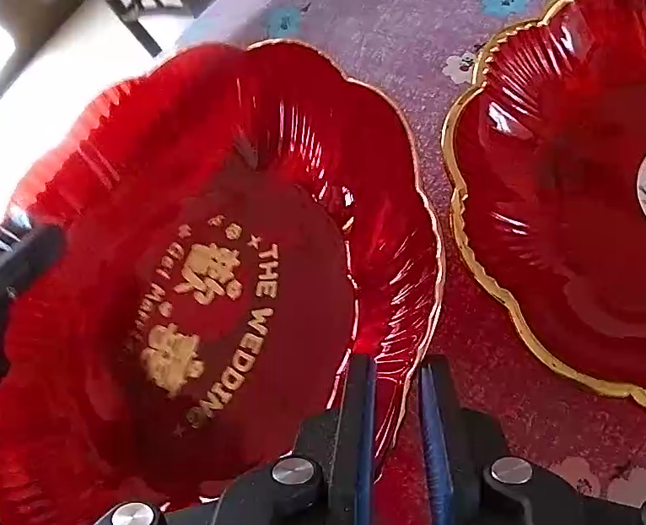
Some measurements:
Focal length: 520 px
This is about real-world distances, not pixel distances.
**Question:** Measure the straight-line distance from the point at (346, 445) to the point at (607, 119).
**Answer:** 15.6 centimeters

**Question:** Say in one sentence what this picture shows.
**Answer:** A gripper reaches for the edge of a glossy red dish with gold wedding lettering, with another red dish beside it on a patterned cloth.

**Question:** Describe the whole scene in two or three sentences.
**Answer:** Two shiny red dishes with scalloped, gold-coloured rims sit on a flowered cloth. The one on the left has gold lettering and designs in its centre, and the dark jaws of a gripper are at its edge. A bright area and some dark legs, perhaps of furniture, can be seen in the top left.

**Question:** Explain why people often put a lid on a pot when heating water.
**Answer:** A lid keeps heat and steam in, so the water boils sooner and less energy is used.

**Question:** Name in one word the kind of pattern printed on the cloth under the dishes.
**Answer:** Floral

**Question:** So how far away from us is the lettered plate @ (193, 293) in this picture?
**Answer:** 20.6 centimeters

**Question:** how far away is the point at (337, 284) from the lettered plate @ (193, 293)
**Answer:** 6.2 centimeters

